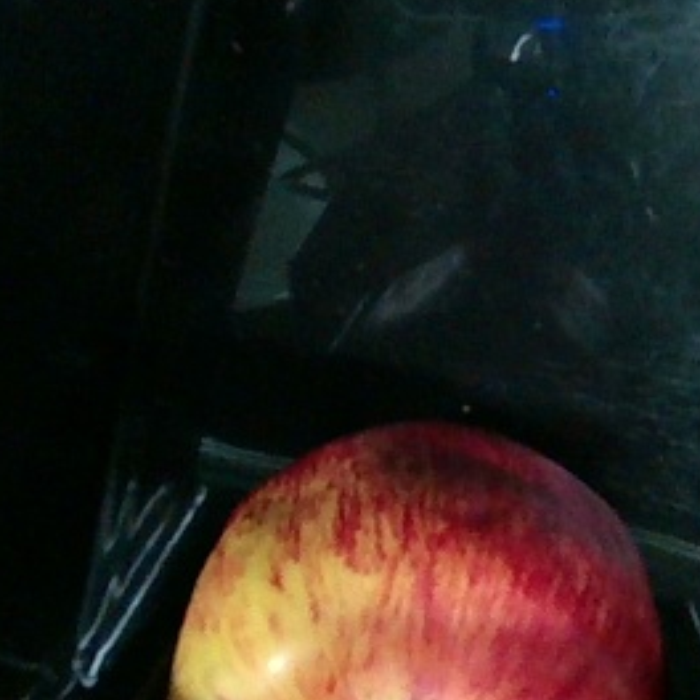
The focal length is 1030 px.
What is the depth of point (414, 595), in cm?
12.0
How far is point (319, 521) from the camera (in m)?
0.129
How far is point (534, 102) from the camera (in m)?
0.171
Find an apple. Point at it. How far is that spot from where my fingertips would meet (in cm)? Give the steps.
Where the fingertips would meet: at (424, 678), depth ≈ 16.4 cm
Apple: at (417, 680), depth ≈ 11.7 cm
Forward = object depth - fingertip depth = 11.7 - 16.4 = -4.7 cm
Right of the fingertips ≈ 0.2 cm
Down from the fingertips ≈ -1.8 cm
Straight-line distance = √(forward² + right² + down²) = √((-4.7)² + 0.2² + (-1.8)²) = 5.0 cm
